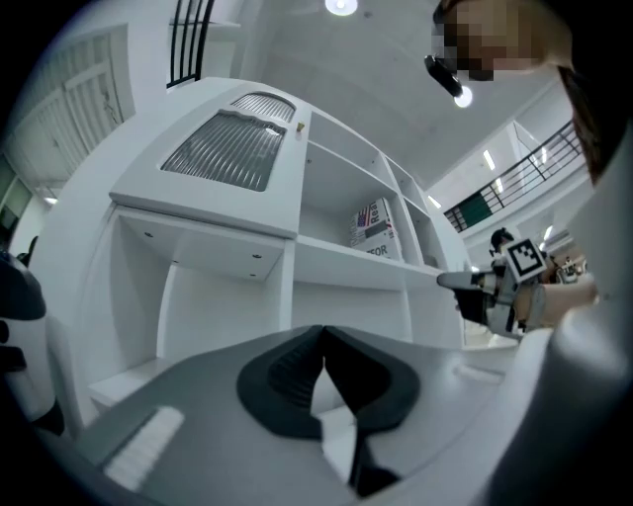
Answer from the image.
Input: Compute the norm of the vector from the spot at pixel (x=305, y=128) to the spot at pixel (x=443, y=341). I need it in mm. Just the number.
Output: 961
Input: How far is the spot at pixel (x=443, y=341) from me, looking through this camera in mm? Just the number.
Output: 490
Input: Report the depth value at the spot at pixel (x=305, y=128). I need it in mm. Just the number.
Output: 345
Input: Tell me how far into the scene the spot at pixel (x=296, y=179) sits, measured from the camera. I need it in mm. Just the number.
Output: 254
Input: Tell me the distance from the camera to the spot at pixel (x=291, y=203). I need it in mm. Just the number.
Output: 229
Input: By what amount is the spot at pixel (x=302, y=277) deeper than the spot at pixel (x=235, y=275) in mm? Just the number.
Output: 62
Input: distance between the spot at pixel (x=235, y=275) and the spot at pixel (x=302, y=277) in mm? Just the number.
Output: 174
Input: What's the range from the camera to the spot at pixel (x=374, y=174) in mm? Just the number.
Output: 645
